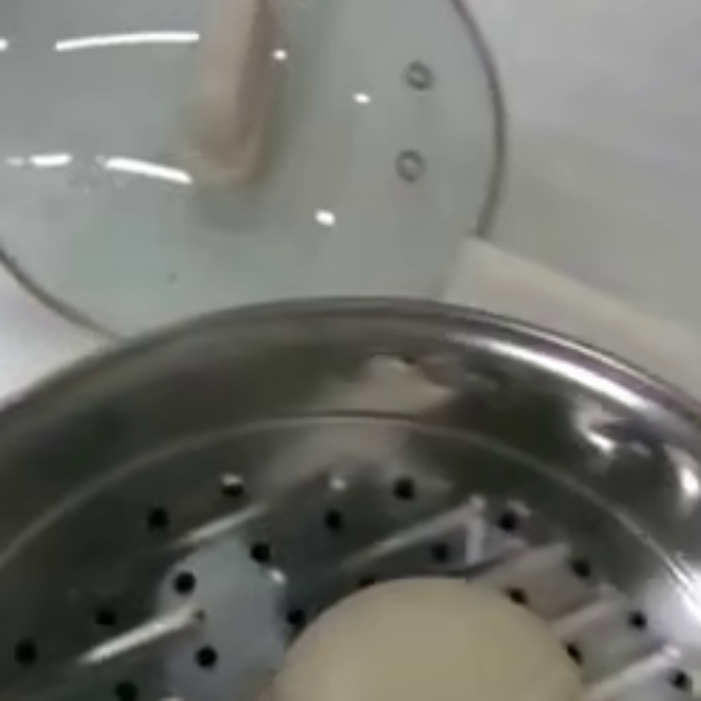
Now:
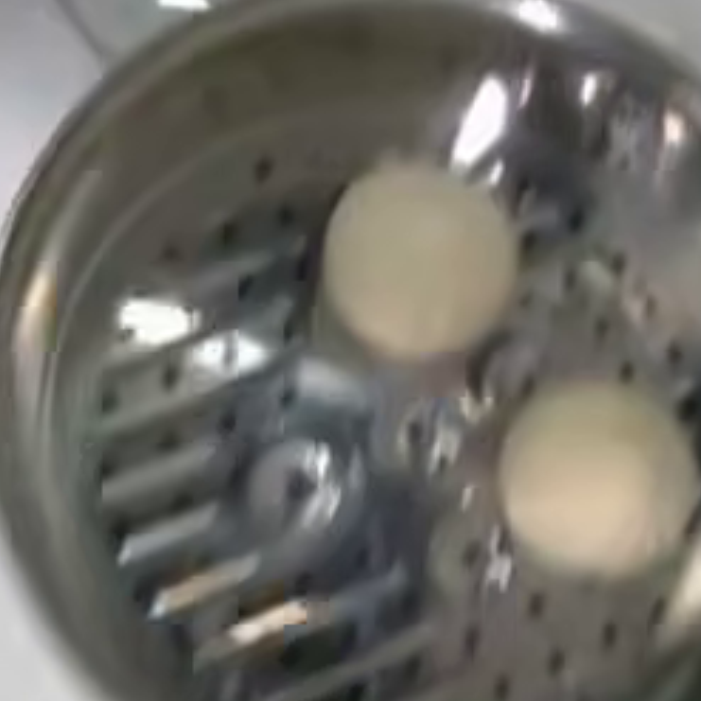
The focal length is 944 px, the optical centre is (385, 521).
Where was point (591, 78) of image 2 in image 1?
[594, 414]
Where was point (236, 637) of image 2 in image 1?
out of view
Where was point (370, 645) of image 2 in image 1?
out of view
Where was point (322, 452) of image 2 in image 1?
out of view
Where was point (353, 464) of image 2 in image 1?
out of view
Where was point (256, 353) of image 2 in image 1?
out of view
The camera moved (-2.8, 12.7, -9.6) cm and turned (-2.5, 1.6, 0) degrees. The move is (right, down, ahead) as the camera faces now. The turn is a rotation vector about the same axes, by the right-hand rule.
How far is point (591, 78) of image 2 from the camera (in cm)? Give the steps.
Same point in image 1: (594, 414)
Lens distortion: small
With the camera's turn undone = (594, 414) rotated by (2.5, -1.6, 0) degrees = (568, 373)
Parallax in y = 373 - 78 = 295 px
Pixels from centre = 373 - 521 = -148 px
Depth = (focal length * move down - pixels from centre * move ahead) / parallax = (944 * 12.7 - (-148) * (-9.6)) / 295 = (11988.8 - 1420.8) / 295 = 10568 / 295 = 35.8 cm
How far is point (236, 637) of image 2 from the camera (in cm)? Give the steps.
Same point in image 1: out of view, so can't triangulate
Depth by eye ~ 34.8 cm
